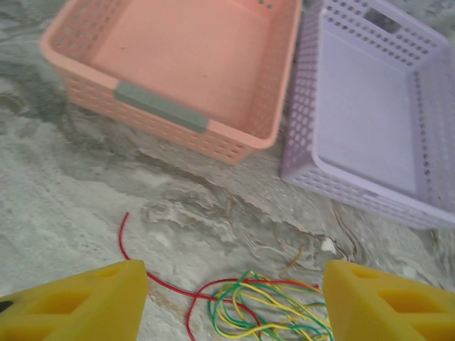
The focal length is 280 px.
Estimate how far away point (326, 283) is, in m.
0.092
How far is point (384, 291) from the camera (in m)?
0.069
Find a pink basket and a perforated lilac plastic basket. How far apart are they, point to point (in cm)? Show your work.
Pink basket: pixel (192, 72), depth ≈ 35.4 cm
Perforated lilac plastic basket: pixel (370, 142), depth ≈ 43.1 cm
Offset across the image ≈ 27.8 cm
Depth offset = 43.1 − 35.4 = 7.7 cm
Straight-line distance = √(offset across the image² + depth offset²) = √(27.8² + 7.7²) = 28.8 cm
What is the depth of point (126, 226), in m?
0.268
